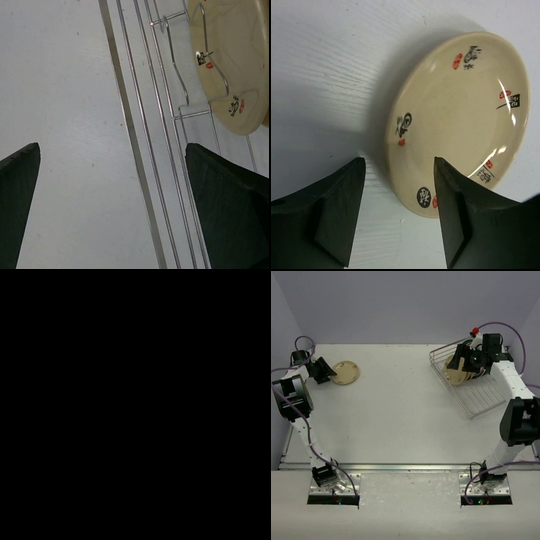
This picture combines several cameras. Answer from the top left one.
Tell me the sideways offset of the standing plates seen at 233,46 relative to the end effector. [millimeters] right 106 millimeters
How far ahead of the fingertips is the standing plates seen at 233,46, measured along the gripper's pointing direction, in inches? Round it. about 4 inches
